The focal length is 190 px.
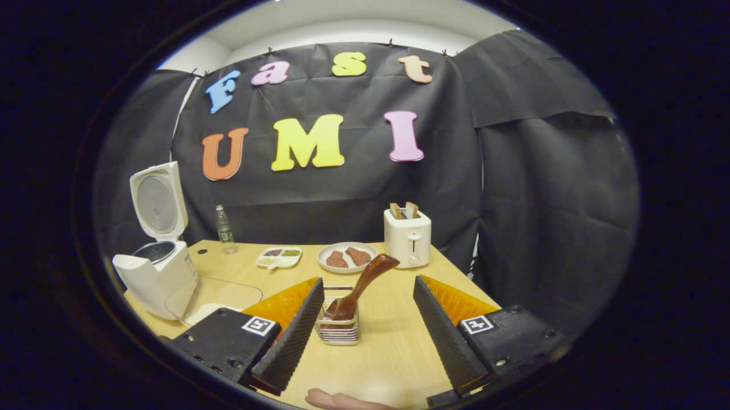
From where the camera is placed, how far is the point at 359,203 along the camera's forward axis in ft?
2.676

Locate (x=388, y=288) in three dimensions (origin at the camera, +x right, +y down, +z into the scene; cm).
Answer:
(5.6, 22.3, 40.5)

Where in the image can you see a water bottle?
[224,224]

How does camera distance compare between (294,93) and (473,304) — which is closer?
(473,304)

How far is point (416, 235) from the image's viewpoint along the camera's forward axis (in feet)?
1.545

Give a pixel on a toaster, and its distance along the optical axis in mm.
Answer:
(408, 236), 472 mm

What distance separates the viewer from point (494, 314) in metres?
0.062

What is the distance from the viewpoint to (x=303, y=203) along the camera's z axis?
790 millimetres

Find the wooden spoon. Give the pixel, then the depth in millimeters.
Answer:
[360, 287], 226 millimeters

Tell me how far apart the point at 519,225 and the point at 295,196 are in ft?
3.390

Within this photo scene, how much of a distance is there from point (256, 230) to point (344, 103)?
0.832 meters

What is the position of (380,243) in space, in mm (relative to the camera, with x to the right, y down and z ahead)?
(59, 155, 707)

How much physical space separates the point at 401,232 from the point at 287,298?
39.6 centimetres

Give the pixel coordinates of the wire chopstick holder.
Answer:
[337, 328]

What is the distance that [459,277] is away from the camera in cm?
41.8

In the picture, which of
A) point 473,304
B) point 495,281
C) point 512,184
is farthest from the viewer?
point 495,281

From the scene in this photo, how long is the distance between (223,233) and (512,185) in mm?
1245

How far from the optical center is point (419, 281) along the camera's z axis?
135 millimetres

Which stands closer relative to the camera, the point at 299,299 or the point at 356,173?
the point at 299,299

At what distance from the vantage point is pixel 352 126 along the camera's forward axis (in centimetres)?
77.7

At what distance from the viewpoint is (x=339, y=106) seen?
758mm

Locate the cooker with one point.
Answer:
[157, 279]
